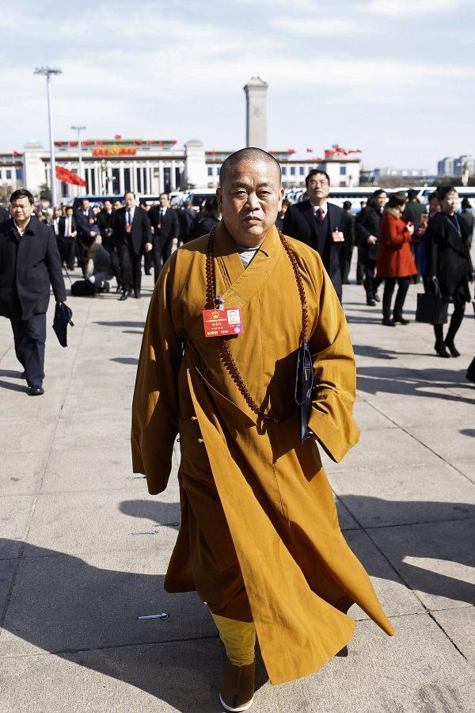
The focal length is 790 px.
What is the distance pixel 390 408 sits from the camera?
589 centimetres

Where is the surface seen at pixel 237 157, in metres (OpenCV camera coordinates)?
(0.00, -0.61, 2.42)

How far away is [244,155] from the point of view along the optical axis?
2406mm

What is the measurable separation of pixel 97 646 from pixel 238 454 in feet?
3.14

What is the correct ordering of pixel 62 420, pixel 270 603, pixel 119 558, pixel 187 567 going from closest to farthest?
pixel 270 603, pixel 187 567, pixel 119 558, pixel 62 420

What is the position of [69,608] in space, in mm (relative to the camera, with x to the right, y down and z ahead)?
(-655, 979, 3074)

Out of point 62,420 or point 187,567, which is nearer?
point 187,567

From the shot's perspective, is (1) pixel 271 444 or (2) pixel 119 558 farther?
(2) pixel 119 558

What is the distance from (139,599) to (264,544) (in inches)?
37.7

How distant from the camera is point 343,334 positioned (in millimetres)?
2566

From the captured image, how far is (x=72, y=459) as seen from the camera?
4801mm

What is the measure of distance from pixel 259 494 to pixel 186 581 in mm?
558

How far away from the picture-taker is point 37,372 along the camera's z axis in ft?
21.2

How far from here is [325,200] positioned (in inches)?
250

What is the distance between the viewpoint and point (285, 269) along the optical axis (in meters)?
2.46

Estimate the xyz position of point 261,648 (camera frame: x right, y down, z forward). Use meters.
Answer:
(0.07, 0.86, 2.32)

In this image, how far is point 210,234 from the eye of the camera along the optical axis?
2.57 meters

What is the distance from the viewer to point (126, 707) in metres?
2.50

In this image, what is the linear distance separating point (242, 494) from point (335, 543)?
14.2 inches

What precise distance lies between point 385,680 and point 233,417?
3.36ft

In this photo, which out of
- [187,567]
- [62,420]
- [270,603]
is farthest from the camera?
[62,420]

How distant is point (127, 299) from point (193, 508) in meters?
10.4

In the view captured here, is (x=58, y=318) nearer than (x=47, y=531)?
No
